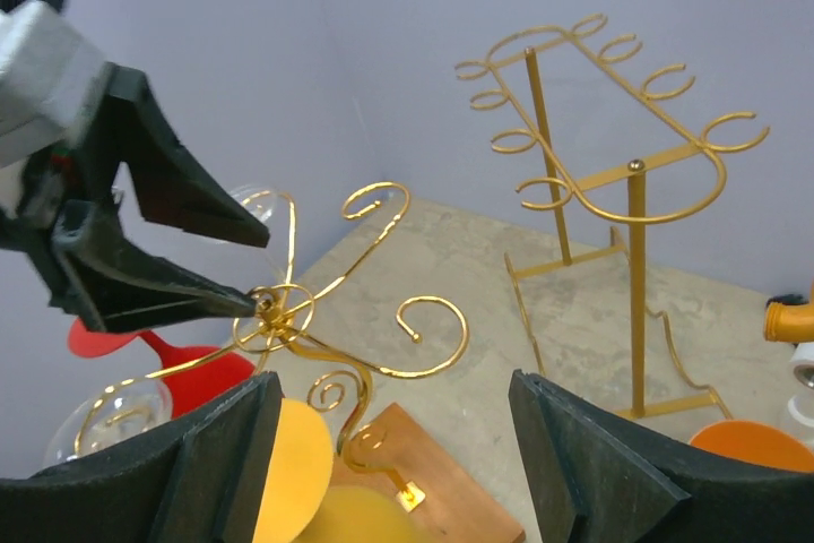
Horizontally, the orange cup is offset from the gripper to the right.
Centering the tool tip on the gold rack @ (282, 322) calls for a sideways translation of 7.4 cm left.
Ignoring sideways offset, the orange cup is ahead of the fingertips along the approach axis by 6.4 cm.
The gripper's remaining advance to be level with the gold rack @ (282, 322) is 11.1 cm.
